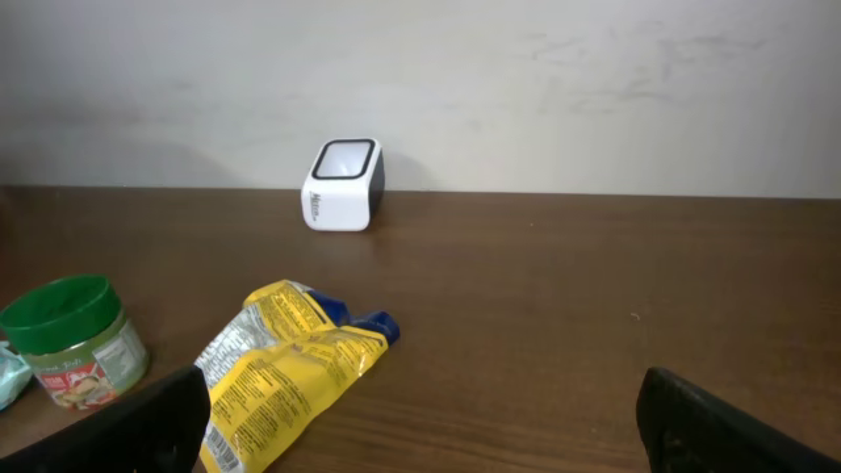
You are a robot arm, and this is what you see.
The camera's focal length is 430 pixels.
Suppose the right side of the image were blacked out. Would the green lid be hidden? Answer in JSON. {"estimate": "no"}
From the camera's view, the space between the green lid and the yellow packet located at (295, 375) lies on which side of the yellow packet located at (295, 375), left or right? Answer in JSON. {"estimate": "left"}
